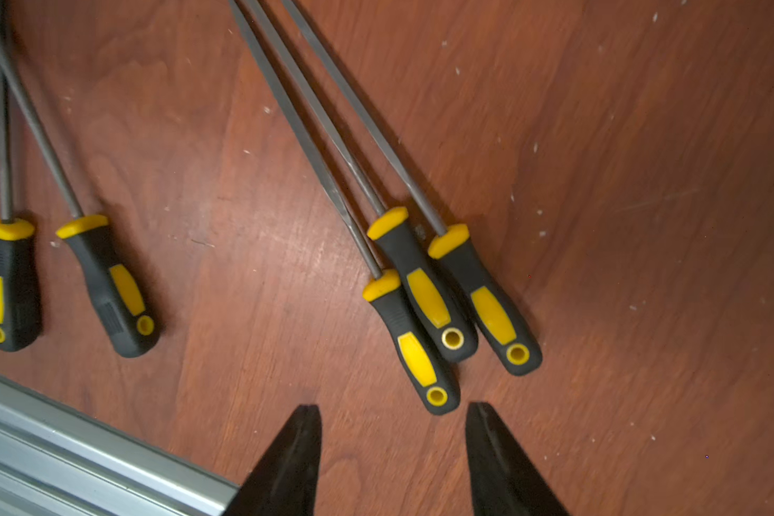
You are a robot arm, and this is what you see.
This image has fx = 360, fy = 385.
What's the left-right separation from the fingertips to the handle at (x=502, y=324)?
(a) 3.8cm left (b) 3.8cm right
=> (b)
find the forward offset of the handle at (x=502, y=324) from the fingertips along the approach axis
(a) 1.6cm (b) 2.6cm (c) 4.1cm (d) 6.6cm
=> (c)
